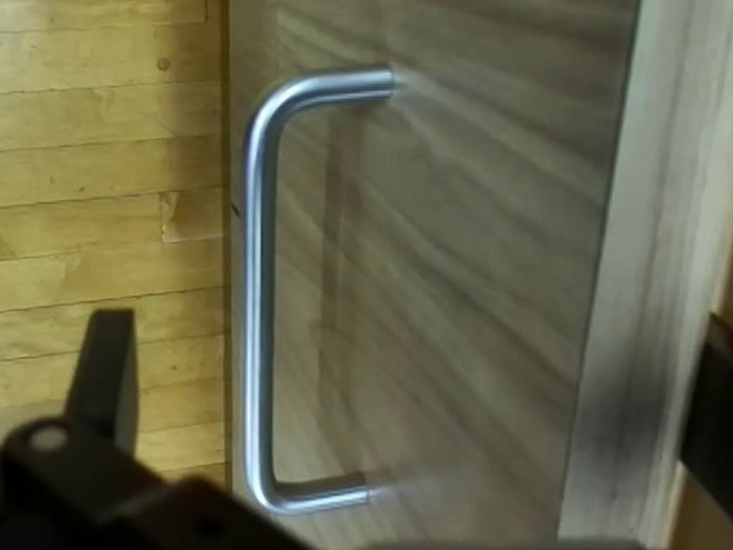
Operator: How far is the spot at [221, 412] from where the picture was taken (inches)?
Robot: about 43.2 in
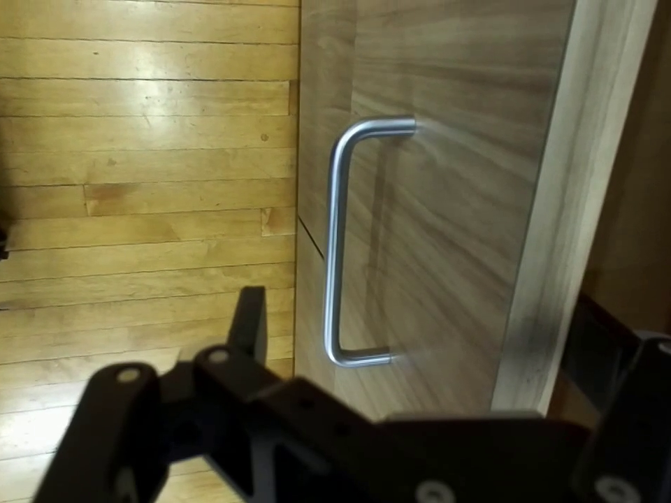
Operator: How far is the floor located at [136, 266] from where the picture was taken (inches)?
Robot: about 36.8 in
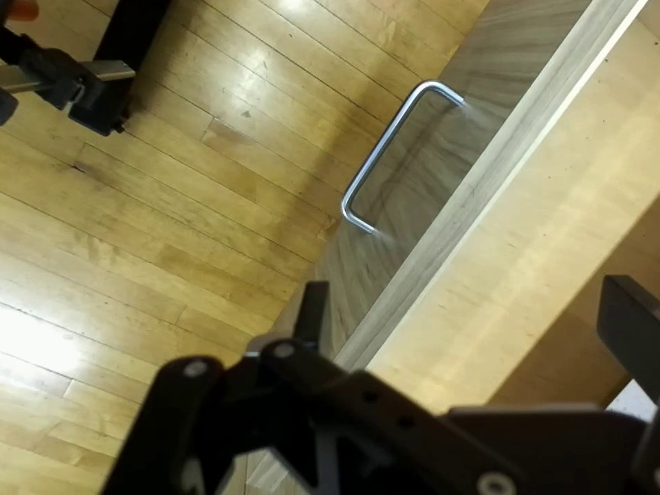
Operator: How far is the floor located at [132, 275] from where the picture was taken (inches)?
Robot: about 44.3 in
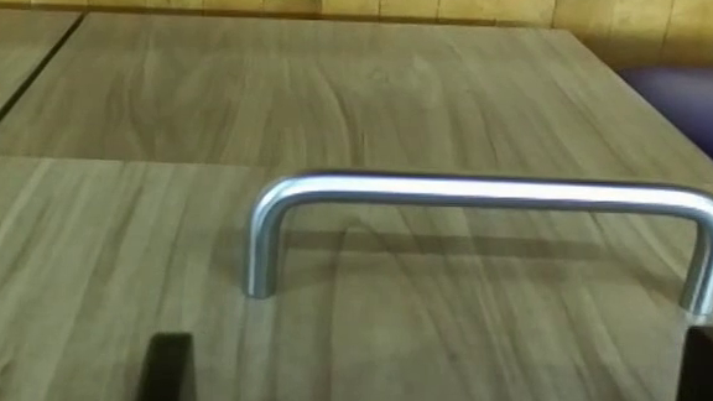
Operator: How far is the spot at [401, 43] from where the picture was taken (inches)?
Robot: about 30.6 in
